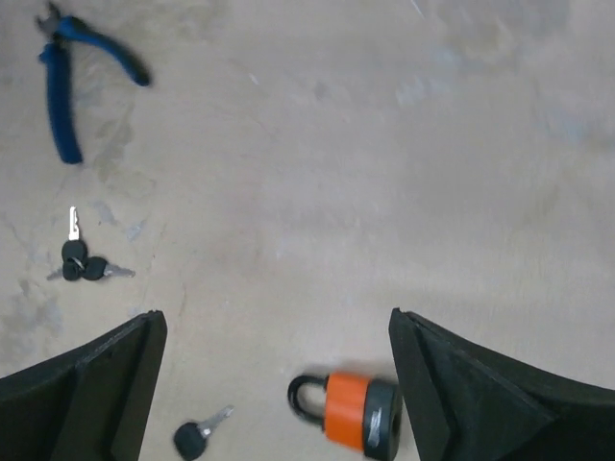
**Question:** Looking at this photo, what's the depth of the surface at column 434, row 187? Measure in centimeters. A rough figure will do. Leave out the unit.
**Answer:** 25

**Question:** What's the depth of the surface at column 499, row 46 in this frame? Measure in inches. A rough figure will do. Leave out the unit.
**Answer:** 9

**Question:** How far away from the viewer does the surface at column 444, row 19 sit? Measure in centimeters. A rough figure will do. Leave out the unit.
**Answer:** 25

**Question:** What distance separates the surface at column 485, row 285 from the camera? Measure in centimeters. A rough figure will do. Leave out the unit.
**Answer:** 24

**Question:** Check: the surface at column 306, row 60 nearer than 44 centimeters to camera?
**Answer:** yes

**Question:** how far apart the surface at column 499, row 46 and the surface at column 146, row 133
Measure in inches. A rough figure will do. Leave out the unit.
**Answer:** 10

